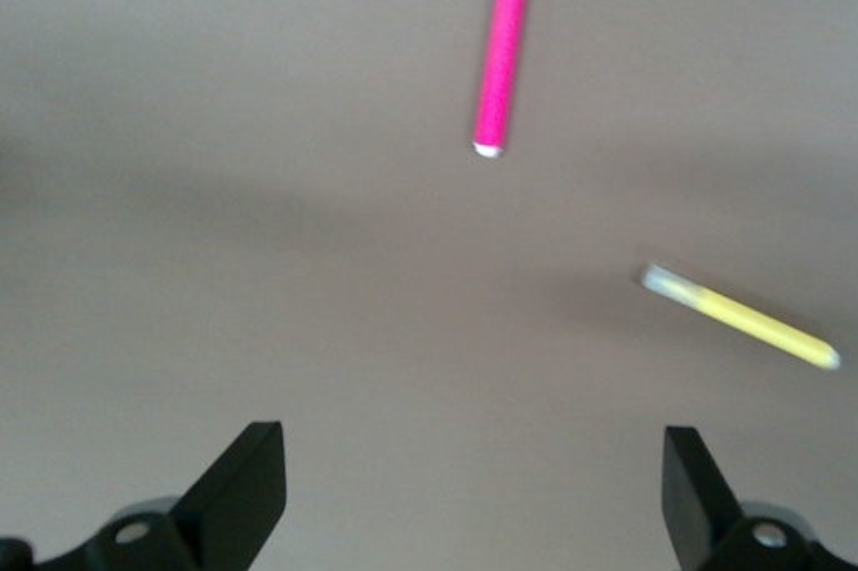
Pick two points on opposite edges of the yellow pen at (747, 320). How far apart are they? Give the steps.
True span ≈ 14.0 cm
Edge pixels: (642, 273), (839, 362)
Span in pixels = √((839 - 642)² + (362 - 273)²) = 216 px
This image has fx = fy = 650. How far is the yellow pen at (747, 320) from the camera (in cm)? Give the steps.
Distance from the camera = focal length · true span / span in pixels = 650 · 14.0 / 216 = 42.1 cm
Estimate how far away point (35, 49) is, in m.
0.391
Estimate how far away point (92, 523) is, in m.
0.494
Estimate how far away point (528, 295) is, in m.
0.417
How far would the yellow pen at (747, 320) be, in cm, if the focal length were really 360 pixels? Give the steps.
Distance from the camera = focal length · true span / span in pixels = 360 · 14.0 / 216 = 23.3 cm
